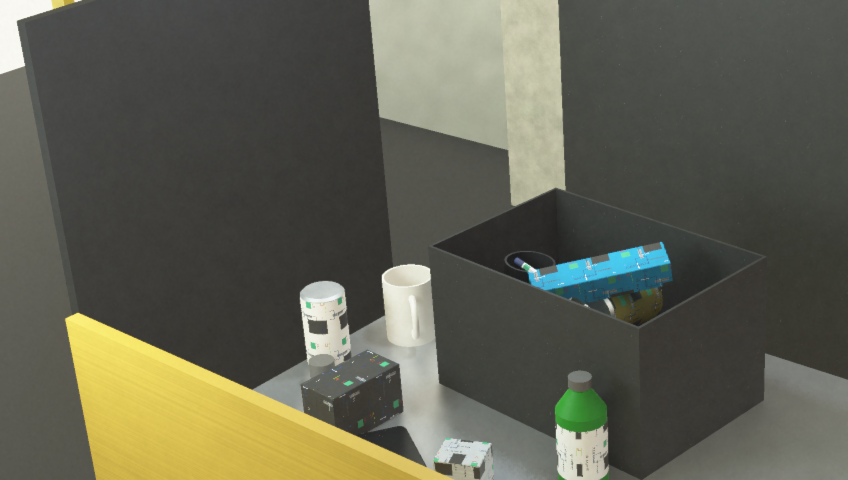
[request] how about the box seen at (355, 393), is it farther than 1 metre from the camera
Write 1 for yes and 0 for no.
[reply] 1
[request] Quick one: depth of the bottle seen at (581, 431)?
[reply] Roughly 1.94 metres.
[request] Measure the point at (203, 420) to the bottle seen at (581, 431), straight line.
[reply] Roughly 0.47 metres.
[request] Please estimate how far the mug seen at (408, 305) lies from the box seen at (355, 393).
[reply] Roughly 0.26 metres.
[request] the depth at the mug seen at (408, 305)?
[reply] Roughly 2.33 metres.
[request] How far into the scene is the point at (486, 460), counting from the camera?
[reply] Roughly 1.96 metres.
